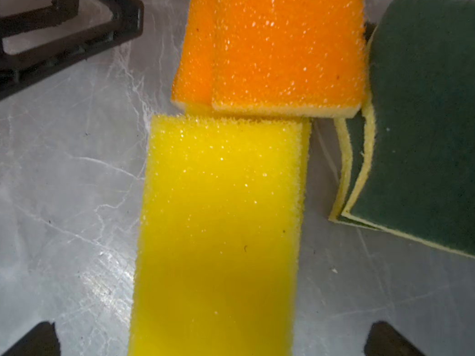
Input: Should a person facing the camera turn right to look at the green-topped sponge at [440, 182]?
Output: No
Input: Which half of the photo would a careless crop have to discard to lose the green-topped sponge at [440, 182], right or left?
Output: Right
